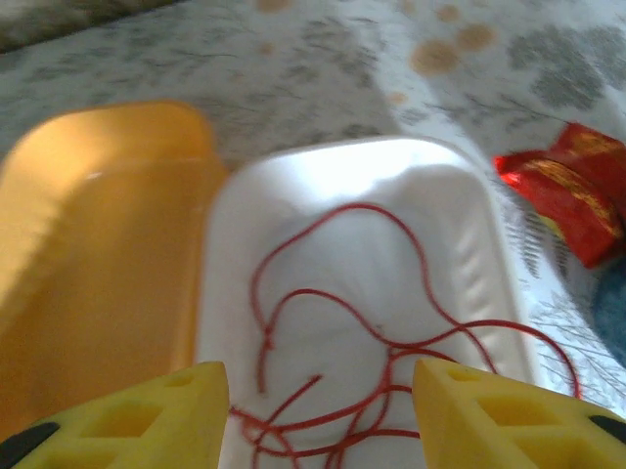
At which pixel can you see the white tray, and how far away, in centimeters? <333, 161>, 24.1 centimeters
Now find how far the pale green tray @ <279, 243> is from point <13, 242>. not in this picture
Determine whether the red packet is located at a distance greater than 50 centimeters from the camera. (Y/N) N
